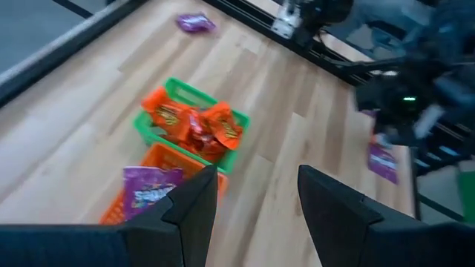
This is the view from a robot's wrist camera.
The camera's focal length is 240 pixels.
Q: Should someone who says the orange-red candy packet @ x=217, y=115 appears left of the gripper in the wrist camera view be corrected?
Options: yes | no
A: no
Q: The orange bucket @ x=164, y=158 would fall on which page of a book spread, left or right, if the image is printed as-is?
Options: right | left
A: left
